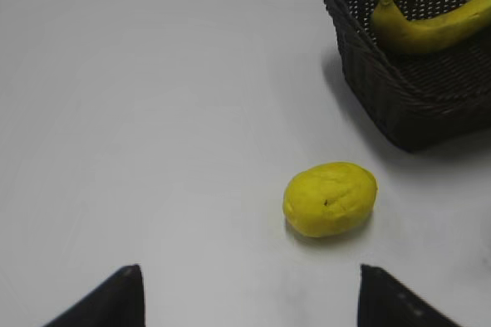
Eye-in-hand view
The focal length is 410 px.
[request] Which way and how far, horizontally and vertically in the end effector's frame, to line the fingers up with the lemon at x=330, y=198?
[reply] Right by 6.8cm, down by 5.3cm.
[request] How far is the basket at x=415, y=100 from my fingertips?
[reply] 27.0cm.
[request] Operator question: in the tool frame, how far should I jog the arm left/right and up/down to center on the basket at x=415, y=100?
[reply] Right by 13.5cm, up by 2.3cm.
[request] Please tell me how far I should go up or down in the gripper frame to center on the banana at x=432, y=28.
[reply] Up by 7.8cm.
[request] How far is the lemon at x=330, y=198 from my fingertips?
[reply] 22.5cm.
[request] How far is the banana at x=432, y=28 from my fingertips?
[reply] 43.2cm.
